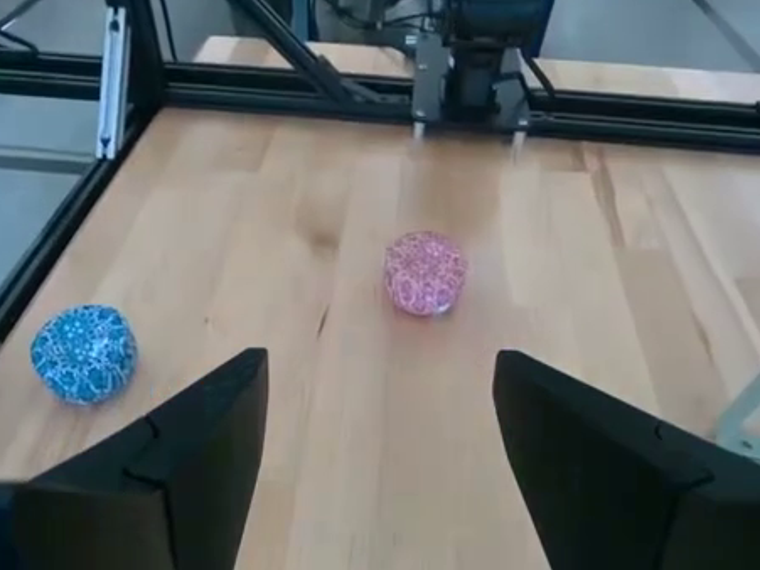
Operator: How far do I shift left or right to line up with the pink container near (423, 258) in centimeters? Number only. Positive means right.
Robot: 5.4
Operator: How far do I shift left or right to line up with the small round blue-patterned pot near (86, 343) in centimeters? Number only. Positive means right.
Robot: -17.2
Operator: Tell me the distance between the camera and the pink container. I need it in centimeters. Number only.
Robot: 40.7
